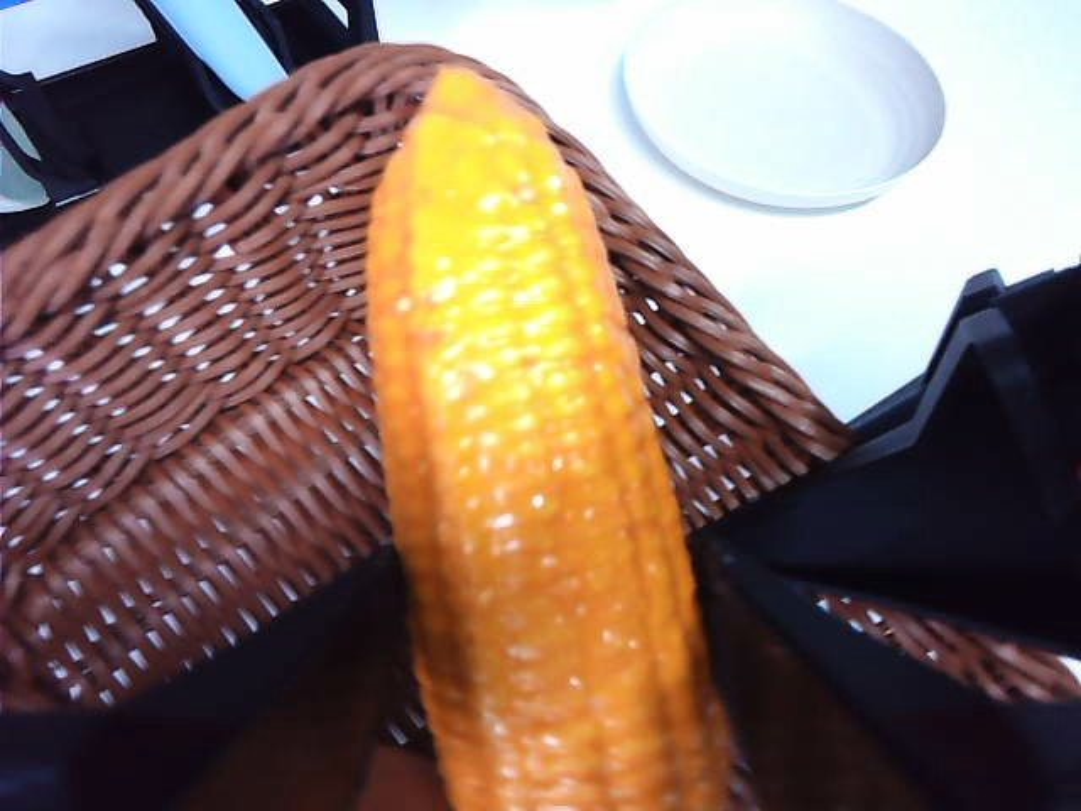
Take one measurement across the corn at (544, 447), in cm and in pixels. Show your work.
Real size ≈ 5.0 cm
Edge pixels: (386, 483), (653, 423)
Size in the image = sqrt((653 - 386)^2 + (483 - 423)^2) = 274 px
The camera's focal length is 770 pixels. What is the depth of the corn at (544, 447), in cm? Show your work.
Depth = focal length * real size / size in the image = 770 * 5.0 / 274 = 14.1 cm
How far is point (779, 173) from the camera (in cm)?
46.9
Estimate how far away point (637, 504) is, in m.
0.134
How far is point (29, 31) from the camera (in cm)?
51.9
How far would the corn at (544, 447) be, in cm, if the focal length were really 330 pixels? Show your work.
Depth = focal length * real size / size in the image = 330 * 5.0 / 274 = 6.0 cm
